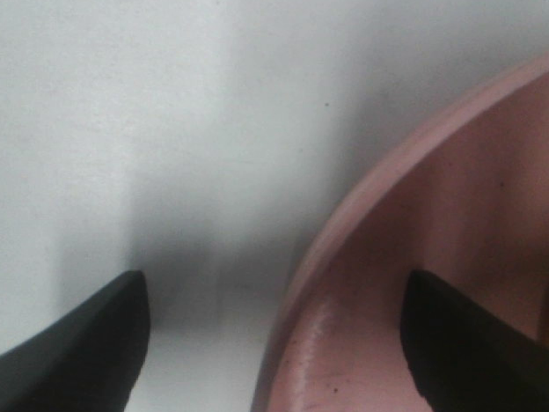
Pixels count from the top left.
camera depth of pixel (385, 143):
4.4in
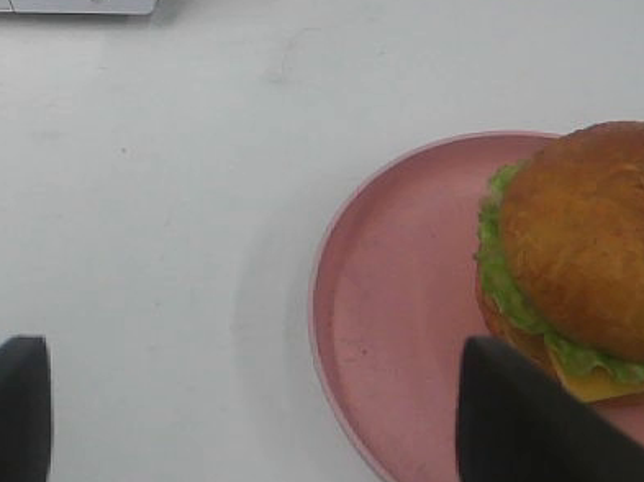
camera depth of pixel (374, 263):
16.1in
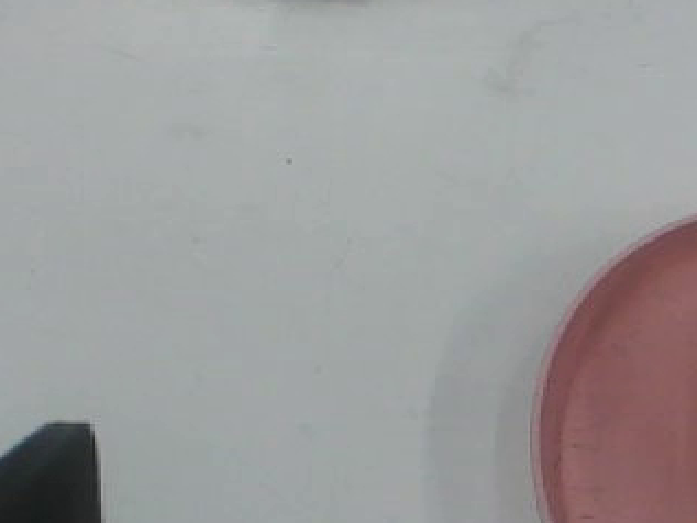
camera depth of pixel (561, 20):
20.0in
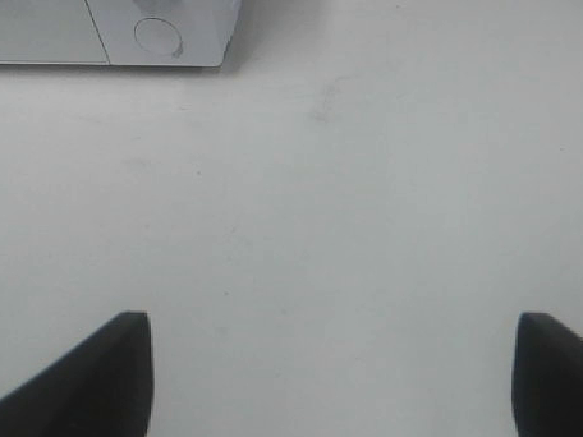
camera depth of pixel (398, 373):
14.2in
